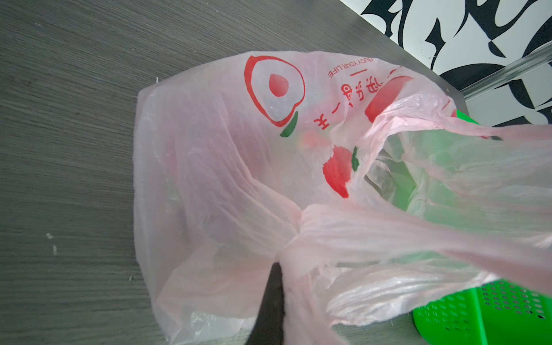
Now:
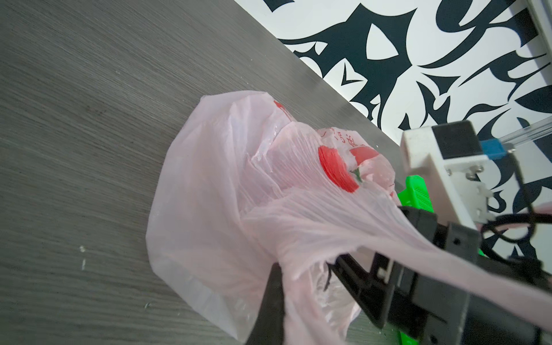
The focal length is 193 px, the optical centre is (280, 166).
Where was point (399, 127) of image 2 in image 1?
[427, 39]
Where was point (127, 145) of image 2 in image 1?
[73, 117]
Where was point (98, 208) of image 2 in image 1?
[55, 192]
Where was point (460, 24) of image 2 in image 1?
out of view
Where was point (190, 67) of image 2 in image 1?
[136, 0]
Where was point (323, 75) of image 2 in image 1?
out of view
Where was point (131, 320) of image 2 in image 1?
[117, 292]
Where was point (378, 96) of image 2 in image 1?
[398, 1]
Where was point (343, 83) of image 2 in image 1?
out of view
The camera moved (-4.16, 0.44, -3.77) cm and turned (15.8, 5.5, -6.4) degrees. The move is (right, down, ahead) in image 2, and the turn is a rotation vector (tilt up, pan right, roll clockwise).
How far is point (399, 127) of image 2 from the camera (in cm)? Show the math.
Match in image 1: (427, 39)
Lens distortion: small, but non-square pixels can throw off triangulation
Depth ≈ 74.9 cm
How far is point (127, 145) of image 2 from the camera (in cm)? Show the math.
Match in image 1: (73, 117)
Lens distortion: small
Without the rotation = (73, 117) rotated by (-15.8, -5.5, 6.4) degrees = (45, 144)
Shift in x = 45 - 127 = -82 px
Pixels from centre = 45 - 280 = -235 px
Depth = (focal length · move right - pixels from centre · move ahead) / shift = (193 · (-4.16) - (-235) · (-3.77)) / (-82) = (-802.88 - 885.95) / (-82) = -1688.83 / (-82) = 20.6 cm
